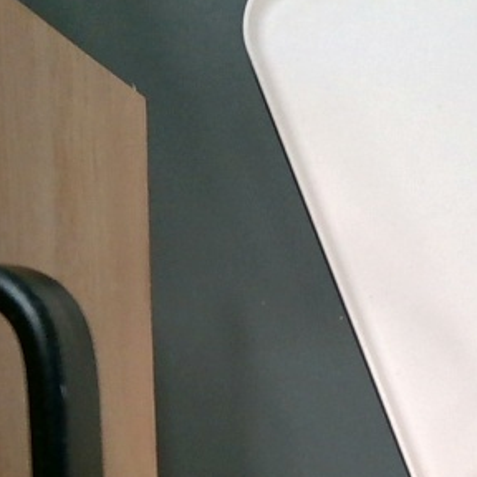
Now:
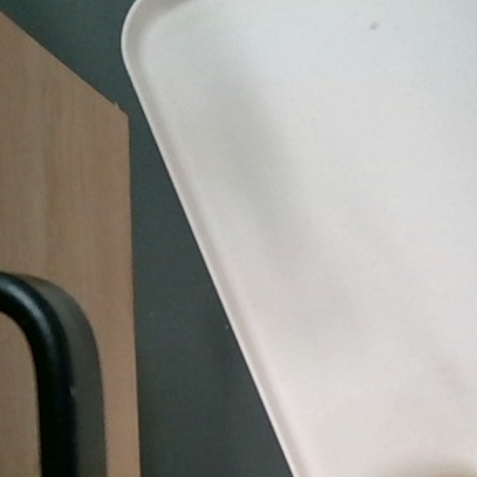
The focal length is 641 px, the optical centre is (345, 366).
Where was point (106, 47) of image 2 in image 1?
[225, 28]
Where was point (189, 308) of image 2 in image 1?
[304, 298]
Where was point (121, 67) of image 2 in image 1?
[242, 48]
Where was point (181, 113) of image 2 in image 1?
[302, 98]
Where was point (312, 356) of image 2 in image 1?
[430, 350]
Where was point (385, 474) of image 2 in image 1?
out of view
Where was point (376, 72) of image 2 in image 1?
out of view
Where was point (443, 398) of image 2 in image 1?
out of view
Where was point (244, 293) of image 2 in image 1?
[362, 284]
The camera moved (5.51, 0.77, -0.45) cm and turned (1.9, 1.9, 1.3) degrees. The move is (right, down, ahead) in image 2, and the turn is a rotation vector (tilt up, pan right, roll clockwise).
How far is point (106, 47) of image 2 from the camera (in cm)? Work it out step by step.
Match in image 1: (225, 28)
Lens distortion: too large to triangulate
Depth by eye ≈ 37.2 cm
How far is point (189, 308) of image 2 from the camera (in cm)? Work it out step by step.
Match in image 1: (304, 298)
Lens distortion: small
Without the rotation = (304, 298) rotated by (-1.9, -1.9, -1.3) degrees = (281, 320)
Parallax in x = 281 - 189 = 92 px
Pixels from centre = 281 - 345 = -64 px
Depth = (focal length × move right - pixels from centre × move ahead) / parallax = (641 × 5.51 - (-64) × (-0.45)) / 92 = (3531.91 - 28.8) / 92 = 3503.11 / 92 = 38.1 cm
